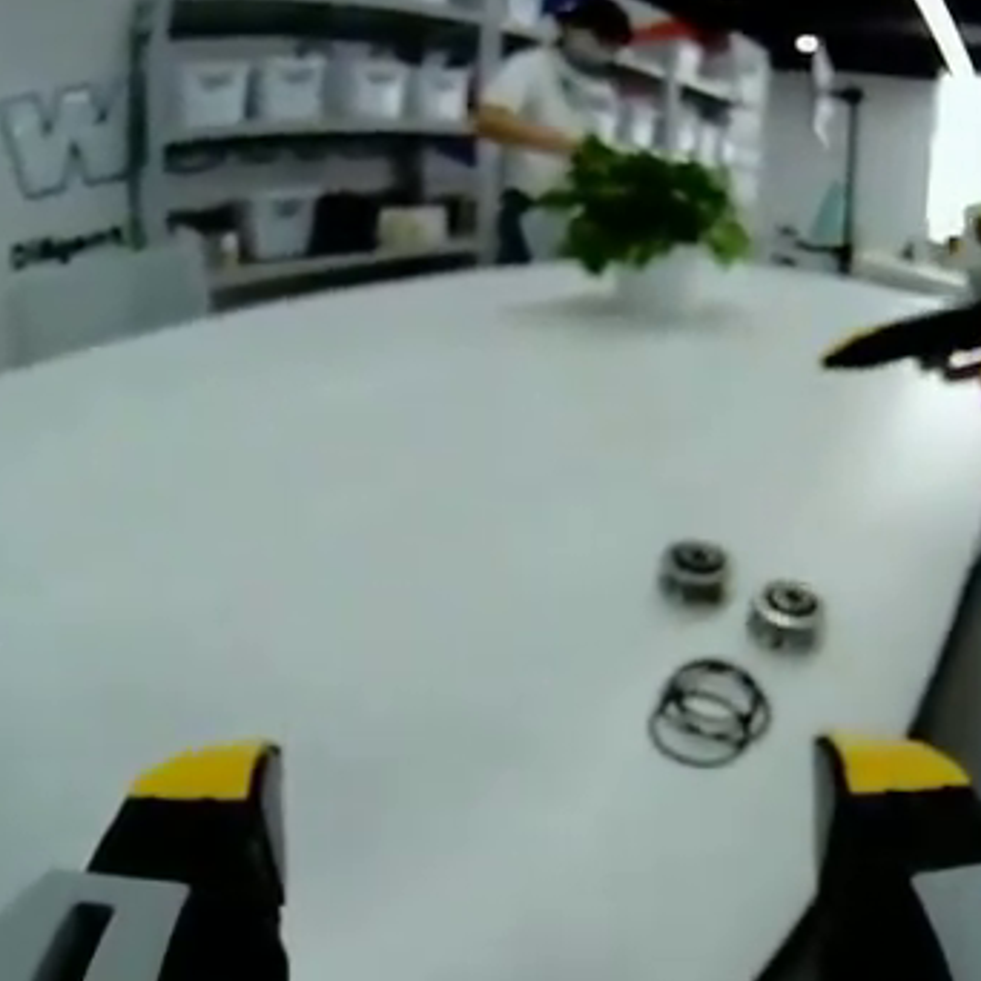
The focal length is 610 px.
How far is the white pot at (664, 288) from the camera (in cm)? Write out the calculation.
True size ≈ 14.6 cm
Opposite edges: (616, 302), (698, 274)
Size in pixels = sqrt((698 - 616)^2 + (302 - 274)^2) = 87 px
Depth = focal length * true size / size in pixels = 610 * 14.6 / 87 = 102.4 cm
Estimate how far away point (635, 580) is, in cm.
34.3
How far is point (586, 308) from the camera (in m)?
1.031
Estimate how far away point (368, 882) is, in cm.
17.3
